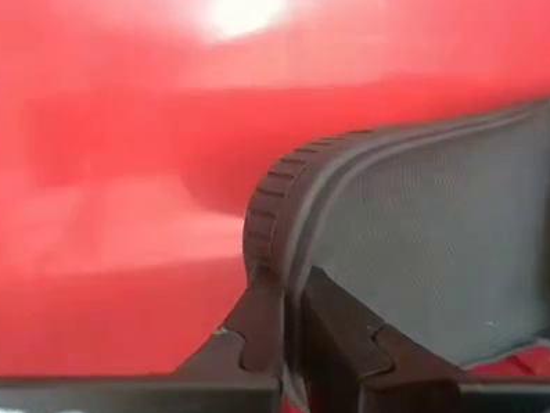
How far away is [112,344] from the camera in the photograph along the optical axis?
20.4 cm

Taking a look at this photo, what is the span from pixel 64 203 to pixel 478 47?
8.10 inches

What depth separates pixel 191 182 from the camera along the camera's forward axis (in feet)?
0.643

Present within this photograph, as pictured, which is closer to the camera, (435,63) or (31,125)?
(31,125)

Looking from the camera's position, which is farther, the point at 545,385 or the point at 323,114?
the point at 323,114

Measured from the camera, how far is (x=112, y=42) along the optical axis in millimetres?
171

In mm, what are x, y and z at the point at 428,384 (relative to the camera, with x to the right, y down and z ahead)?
(15, 17, 43)

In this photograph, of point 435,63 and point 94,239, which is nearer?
point 94,239

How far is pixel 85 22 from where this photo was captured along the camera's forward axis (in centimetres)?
16.5

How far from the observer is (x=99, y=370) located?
0.675 feet

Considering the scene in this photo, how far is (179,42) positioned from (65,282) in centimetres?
11.4

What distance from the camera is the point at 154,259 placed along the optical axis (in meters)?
0.200

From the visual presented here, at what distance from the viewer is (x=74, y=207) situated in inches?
7.19

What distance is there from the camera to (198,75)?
0.185 metres

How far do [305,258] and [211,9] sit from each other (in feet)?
0.416

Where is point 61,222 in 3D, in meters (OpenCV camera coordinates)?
(-0.090, 0.007, 0.182)
